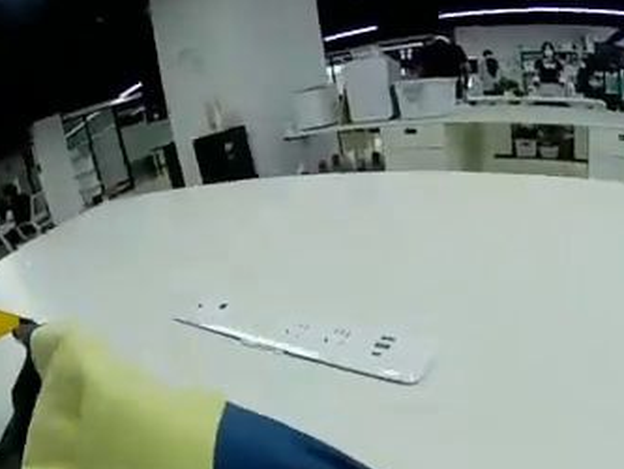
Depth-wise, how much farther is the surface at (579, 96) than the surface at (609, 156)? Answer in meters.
about 2.52 metres
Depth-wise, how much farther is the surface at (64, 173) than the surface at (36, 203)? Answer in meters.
about 0.77 metres
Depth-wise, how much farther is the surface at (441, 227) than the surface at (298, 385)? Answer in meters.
about 0.24 metres
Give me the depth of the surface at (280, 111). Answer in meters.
about 2.82 metres
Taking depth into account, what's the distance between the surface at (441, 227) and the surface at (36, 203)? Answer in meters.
about 5.78 metres
